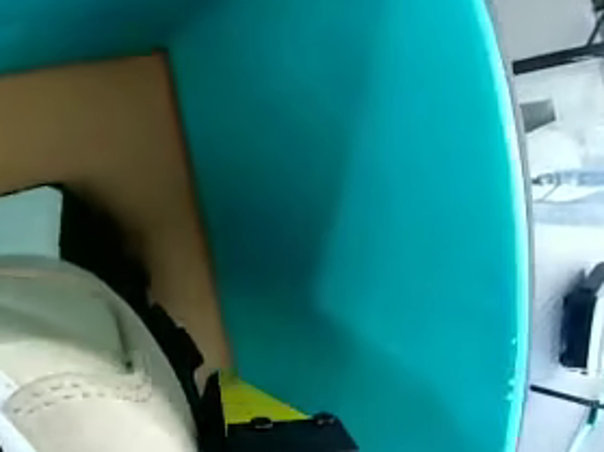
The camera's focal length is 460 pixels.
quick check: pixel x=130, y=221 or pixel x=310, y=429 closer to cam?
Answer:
Pixel x=310, y=429.
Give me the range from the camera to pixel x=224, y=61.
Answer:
13.7 cm.
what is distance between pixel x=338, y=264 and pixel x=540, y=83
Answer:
197.7 cm.
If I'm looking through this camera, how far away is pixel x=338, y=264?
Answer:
12.3 cm.
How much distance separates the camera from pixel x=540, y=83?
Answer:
169.8 cm.
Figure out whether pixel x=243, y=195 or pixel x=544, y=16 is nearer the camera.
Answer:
Pixel x=243, y=195.
